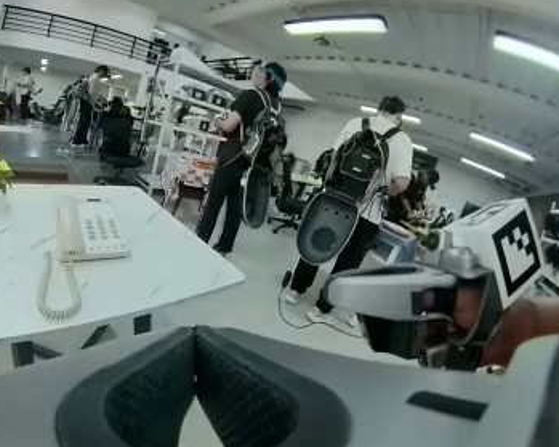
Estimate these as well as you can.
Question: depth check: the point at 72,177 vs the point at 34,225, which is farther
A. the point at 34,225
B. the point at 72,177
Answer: B.

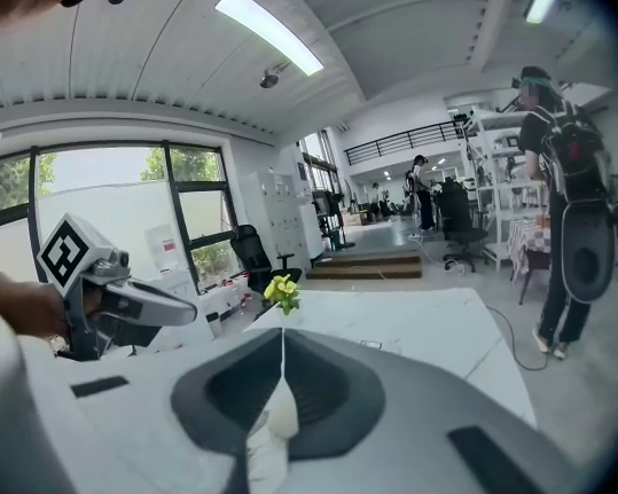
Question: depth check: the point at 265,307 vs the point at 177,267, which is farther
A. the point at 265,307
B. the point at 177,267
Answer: A.

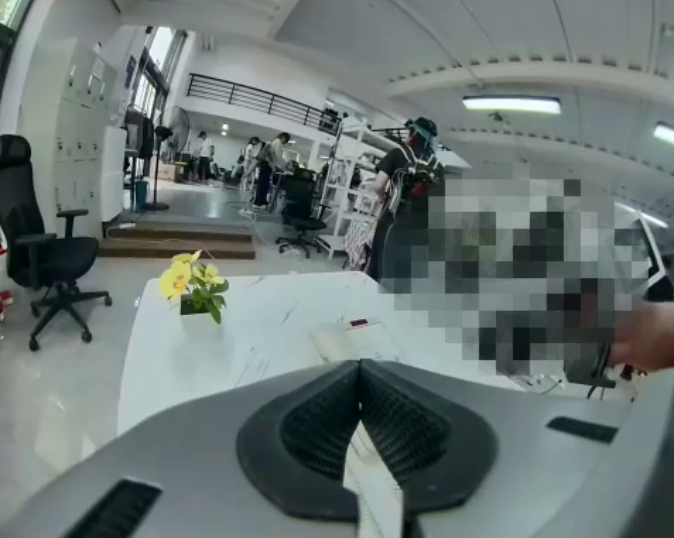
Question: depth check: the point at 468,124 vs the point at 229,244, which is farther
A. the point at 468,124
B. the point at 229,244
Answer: A.

